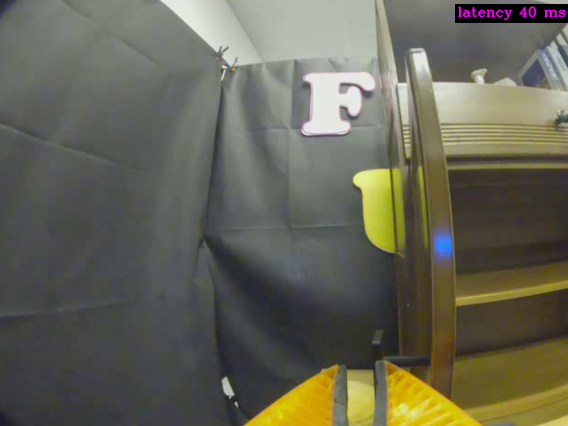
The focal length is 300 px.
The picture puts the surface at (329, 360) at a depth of 0.40 metres.
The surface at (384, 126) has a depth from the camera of 0.45 metres.
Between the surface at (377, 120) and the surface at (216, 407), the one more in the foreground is the surface at (216, 407).
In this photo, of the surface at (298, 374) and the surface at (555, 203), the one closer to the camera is the surface at (555, 203).
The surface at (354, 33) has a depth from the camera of 1.01 metres.
